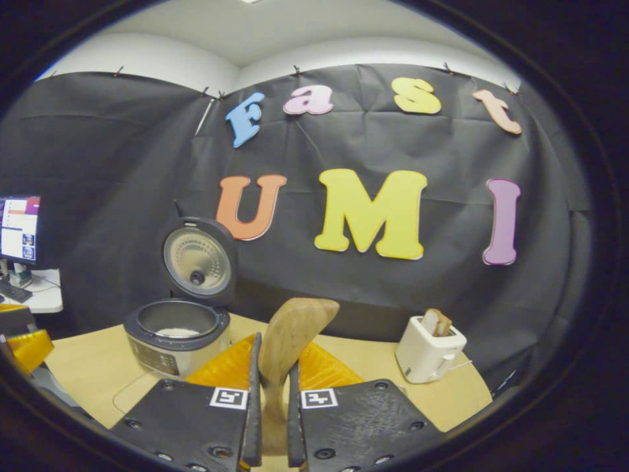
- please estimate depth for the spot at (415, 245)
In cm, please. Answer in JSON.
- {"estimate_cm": 61.7}
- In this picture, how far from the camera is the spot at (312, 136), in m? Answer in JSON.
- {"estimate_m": 0.776}
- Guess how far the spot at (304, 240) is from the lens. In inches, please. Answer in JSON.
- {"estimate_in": 29.2}
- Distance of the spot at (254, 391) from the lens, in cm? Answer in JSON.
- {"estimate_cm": 6.4}
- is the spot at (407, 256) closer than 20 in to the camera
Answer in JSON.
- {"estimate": false}
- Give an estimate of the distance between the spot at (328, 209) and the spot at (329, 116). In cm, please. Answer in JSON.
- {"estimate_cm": 45.3}
